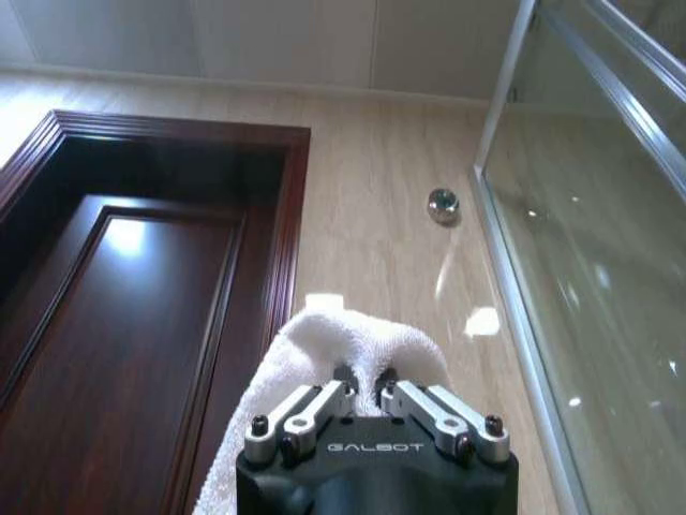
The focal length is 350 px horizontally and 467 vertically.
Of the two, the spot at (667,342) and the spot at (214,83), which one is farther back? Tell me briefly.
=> The spot at (214,83) is the farther one.
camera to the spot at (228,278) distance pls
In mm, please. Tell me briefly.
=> It's about 975 mm away.
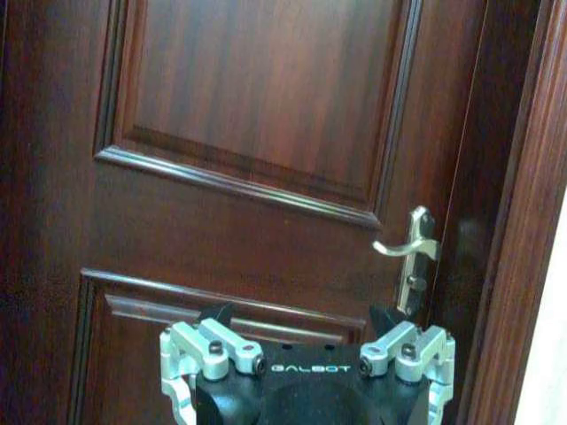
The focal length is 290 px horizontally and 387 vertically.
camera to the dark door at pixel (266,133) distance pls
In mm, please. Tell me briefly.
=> It's about 448 mm away.
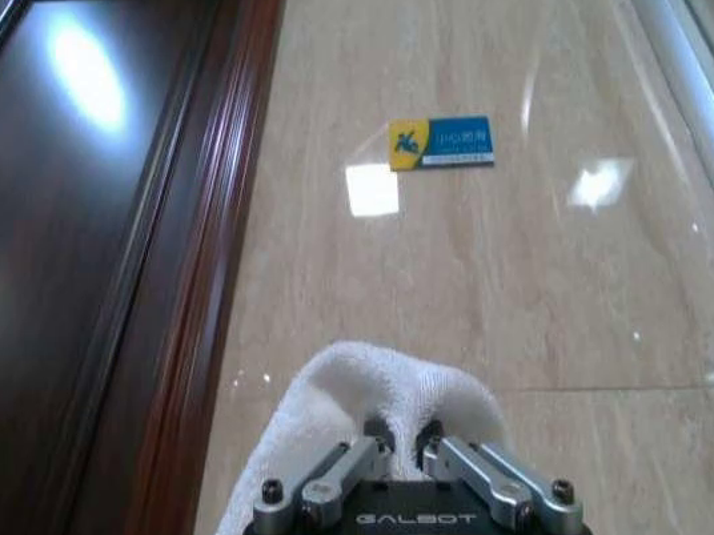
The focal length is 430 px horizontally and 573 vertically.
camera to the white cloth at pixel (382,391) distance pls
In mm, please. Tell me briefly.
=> It's about 208 mm away.
